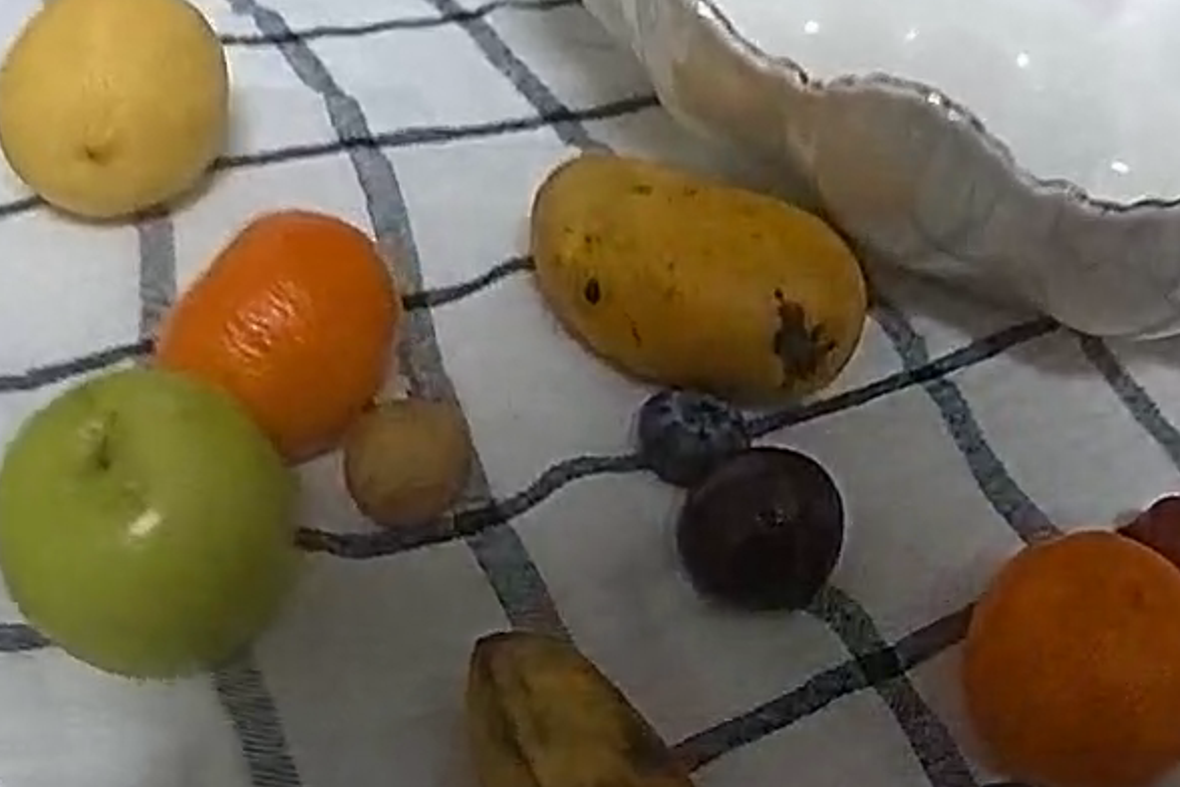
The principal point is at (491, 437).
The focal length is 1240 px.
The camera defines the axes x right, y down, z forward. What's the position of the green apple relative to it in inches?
(-2.0, 0.3, 6.9)
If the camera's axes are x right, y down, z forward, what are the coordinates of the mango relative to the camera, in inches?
(1.6, -1.3, 9.1)
